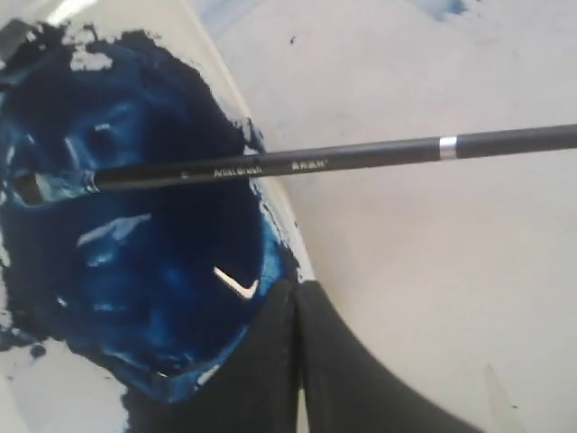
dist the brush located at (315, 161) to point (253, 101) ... 5.5 centimetres
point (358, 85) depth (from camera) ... 21.2 centimetres
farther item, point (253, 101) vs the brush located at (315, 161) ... point (253, 101)
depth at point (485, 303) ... 21.1 centimetres
